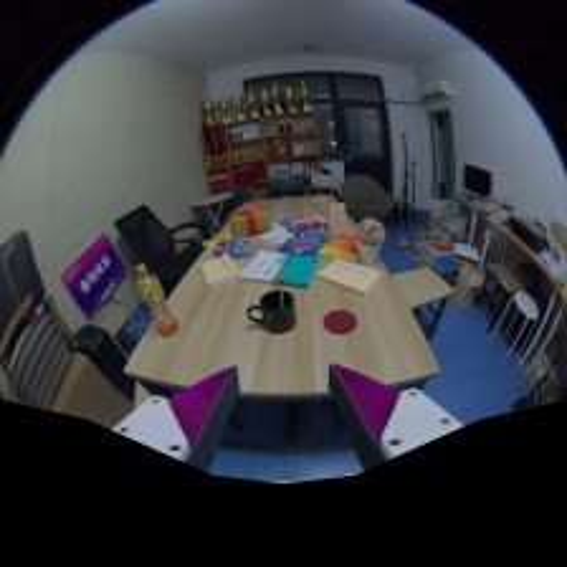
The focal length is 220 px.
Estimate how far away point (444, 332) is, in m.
1.318
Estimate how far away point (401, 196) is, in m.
3.309
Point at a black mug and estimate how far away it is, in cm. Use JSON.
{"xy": [279, 312], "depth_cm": 53.7}
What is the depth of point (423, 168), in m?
2.920
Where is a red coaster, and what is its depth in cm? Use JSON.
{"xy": [337, 322], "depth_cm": 58.1}
